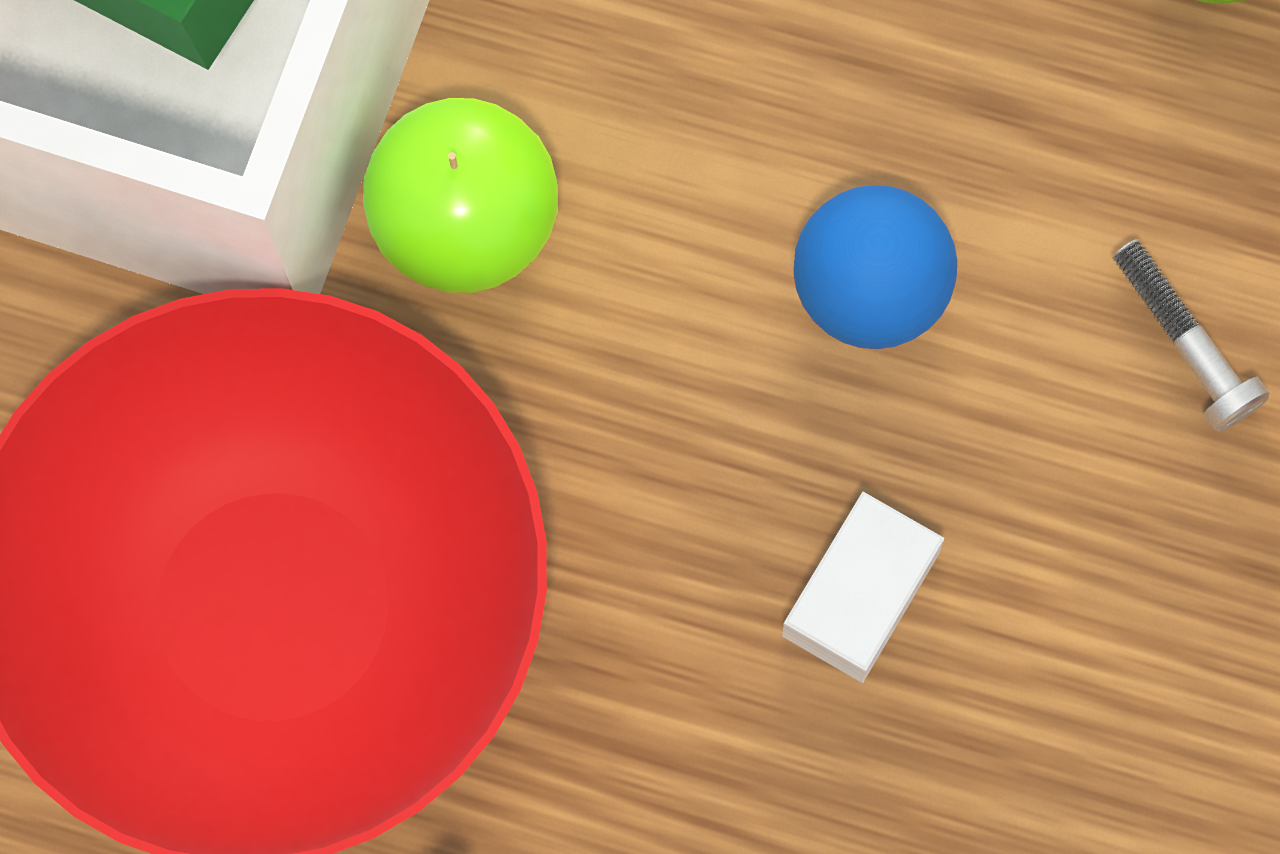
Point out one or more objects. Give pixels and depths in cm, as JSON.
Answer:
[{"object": "bolt", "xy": [1191, 341], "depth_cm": 114.8}, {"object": "bowl", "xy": [260, 575], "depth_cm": 114.6}]

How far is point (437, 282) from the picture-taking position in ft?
3.738

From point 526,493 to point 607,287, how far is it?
110mm

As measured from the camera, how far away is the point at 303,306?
111.6 centimetres

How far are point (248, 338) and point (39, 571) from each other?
0.106m

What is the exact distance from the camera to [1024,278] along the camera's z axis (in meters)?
1.173

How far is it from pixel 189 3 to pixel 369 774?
26.6 cm

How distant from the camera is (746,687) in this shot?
3.729 feet

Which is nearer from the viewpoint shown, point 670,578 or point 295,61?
point 295,61

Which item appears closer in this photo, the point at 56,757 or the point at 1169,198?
the point at 56,757

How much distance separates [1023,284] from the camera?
3.845 feet

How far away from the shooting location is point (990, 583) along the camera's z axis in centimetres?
114.4

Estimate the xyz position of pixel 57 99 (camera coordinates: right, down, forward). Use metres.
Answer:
(-0.210, -0.118, 1.194)

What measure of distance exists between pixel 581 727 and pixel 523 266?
0.161m

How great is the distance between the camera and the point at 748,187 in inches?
46.59

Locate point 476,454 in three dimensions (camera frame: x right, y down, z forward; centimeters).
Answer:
(-5.5, 0.9, 112.1)

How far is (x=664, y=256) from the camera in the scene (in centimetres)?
117.7
